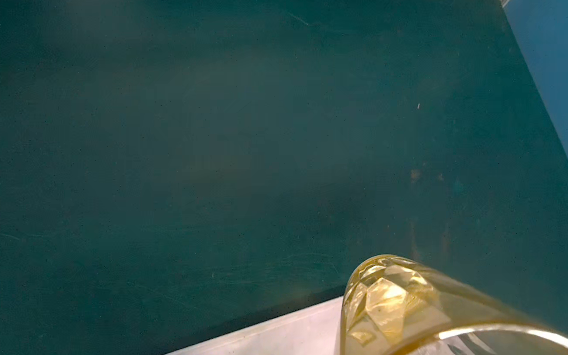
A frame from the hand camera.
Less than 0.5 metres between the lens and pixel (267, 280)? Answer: yes
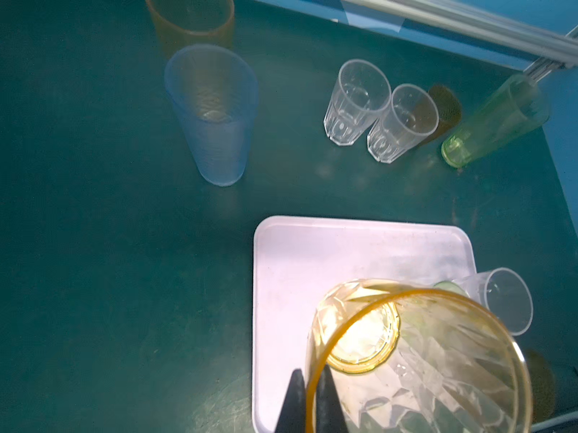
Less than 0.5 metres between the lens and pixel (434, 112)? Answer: yes
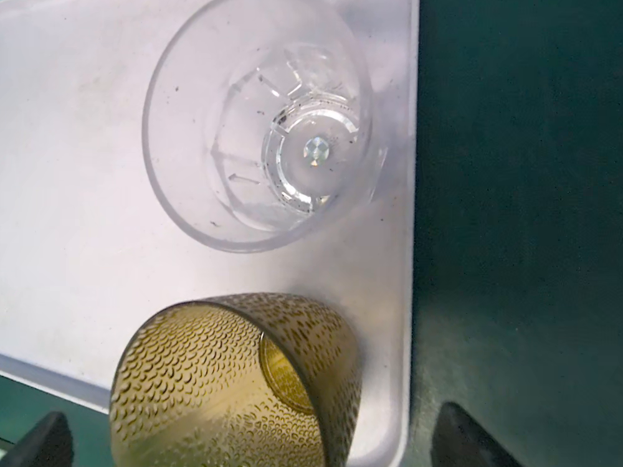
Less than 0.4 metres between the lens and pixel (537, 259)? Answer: yes
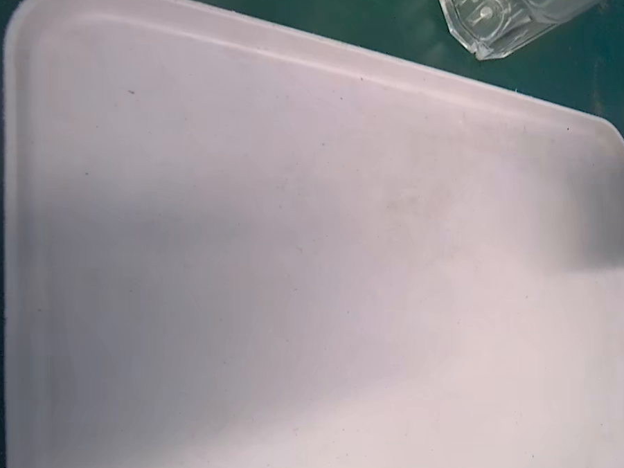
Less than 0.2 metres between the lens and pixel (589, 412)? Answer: no
